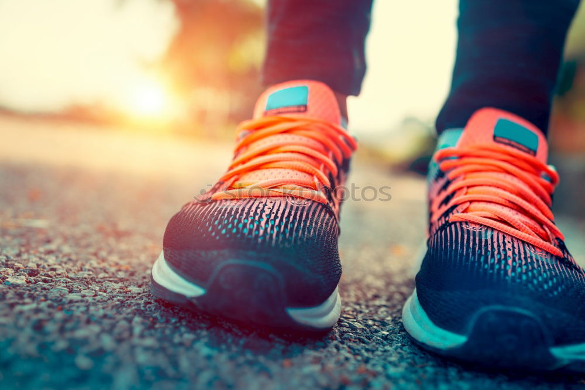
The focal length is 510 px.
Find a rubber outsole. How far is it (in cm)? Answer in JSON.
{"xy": [243, 296], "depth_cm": 26.0}
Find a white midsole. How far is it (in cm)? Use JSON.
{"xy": [296, 314], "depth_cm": 26.7}
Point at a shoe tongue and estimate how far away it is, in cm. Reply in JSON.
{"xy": [505, 132], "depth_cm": 36.7}
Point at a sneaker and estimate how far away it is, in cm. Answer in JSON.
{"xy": [267, 219], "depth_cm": 28.7}
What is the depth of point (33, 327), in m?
0.246
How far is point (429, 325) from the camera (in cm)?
28.7
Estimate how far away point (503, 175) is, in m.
0.348
